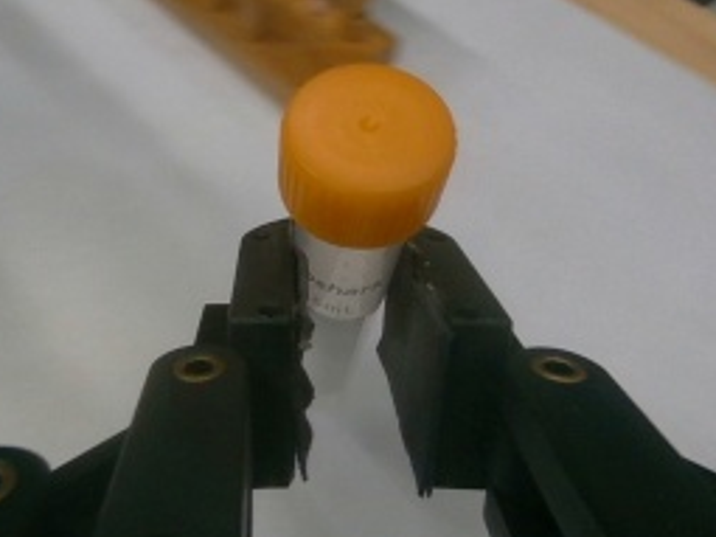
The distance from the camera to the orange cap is 0.06 meters.
